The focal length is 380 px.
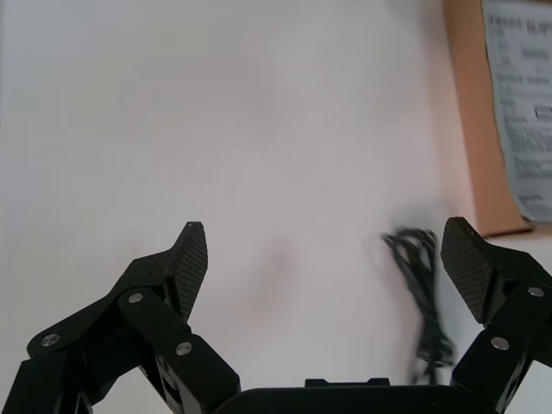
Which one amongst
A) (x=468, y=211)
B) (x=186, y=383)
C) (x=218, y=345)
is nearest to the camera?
(x=186, y=383)

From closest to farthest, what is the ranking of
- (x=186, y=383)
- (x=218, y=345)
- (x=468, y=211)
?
(x=186, y=383) → (x=218, y=345) → (x=468, y=211)

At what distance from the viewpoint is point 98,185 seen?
9.47 inches

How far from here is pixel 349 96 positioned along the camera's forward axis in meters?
0.289

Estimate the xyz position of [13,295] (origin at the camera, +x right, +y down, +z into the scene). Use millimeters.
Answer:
(-148, 50, 220)

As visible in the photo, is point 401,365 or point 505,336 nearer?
point 505,336

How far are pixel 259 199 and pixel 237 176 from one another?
0.022 meters

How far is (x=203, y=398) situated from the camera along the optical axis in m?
0.069

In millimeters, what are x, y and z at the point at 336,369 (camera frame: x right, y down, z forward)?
(41, 110, 250)

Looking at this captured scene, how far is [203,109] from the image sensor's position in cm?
26.4

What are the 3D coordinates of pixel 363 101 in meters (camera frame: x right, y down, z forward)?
(0.069, -0.083, 0.291)

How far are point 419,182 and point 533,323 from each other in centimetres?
21.9

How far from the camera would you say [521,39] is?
334 mm

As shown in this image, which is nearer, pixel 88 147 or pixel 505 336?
pixel 505 336

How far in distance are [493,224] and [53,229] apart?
298mm

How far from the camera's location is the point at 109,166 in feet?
0.801

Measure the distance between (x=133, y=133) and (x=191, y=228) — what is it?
5.51 inches

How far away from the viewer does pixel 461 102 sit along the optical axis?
12.01 inches

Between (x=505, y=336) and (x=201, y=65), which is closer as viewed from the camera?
(x=505, y=336)

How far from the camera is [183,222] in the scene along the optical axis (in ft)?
0.812

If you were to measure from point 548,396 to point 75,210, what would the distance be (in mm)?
367

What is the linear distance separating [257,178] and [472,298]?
169 millimetres

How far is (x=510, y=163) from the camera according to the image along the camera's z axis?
308 millimetres
